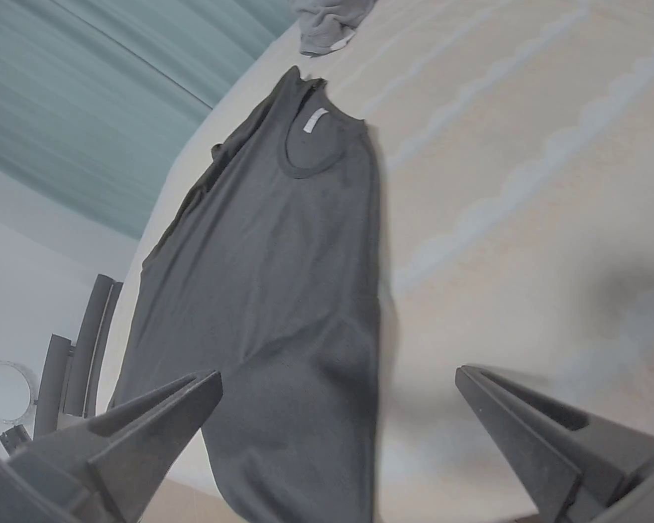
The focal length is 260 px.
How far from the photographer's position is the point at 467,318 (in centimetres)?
9.7

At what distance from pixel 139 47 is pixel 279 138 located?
161.8cm

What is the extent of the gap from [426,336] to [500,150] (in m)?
0.10

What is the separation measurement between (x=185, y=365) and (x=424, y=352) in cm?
23.4

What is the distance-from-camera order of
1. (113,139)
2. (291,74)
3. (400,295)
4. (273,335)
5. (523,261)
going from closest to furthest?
(523,261) < (400,295) < (273,335) < (291,74) < (113,139)

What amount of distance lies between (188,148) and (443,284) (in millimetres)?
1339

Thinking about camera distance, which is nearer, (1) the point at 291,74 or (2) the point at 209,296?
(2) the point at 209,296

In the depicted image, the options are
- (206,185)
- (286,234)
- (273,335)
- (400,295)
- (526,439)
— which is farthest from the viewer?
(206,185)

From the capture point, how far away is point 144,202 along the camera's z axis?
185.9 cm

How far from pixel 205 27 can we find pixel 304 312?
166.9cm

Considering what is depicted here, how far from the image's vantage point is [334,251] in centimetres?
15.4

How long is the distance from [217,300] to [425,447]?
0.20 m

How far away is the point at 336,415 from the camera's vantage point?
0.369 feet

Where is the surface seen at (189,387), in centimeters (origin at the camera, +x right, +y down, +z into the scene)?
(-4.5, 4.2, 7.4)

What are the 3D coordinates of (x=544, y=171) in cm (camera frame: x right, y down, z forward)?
(10.0, -4.0, 9.2)

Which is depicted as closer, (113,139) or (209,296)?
(209,296)

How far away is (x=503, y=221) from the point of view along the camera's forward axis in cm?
10.0

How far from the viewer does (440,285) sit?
11.1cm

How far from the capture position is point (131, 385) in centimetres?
34.3

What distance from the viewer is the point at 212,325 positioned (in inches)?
8.66

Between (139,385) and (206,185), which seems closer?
(139,385)

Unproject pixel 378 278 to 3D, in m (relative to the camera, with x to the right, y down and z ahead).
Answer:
(0.026, 0.009, 0.132)

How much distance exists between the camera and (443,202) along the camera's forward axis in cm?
12.6
